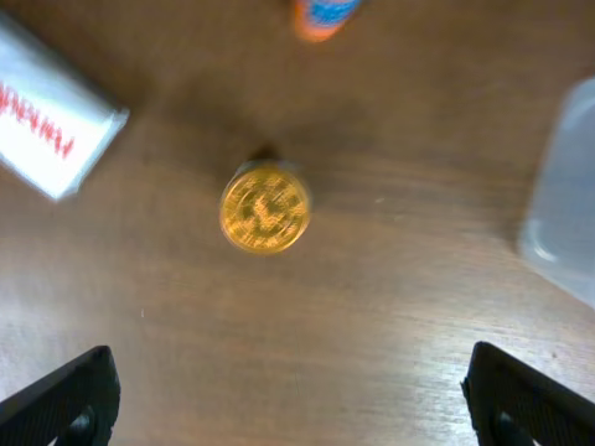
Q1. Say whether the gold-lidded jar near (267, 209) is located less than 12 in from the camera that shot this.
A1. Yes.

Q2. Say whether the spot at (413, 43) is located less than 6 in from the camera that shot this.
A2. No.

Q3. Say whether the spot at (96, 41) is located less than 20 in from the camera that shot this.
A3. Yes.

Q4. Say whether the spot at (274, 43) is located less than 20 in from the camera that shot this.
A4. Yes.

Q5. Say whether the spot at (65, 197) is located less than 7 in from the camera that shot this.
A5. No.

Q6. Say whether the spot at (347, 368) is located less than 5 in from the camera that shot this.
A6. No.

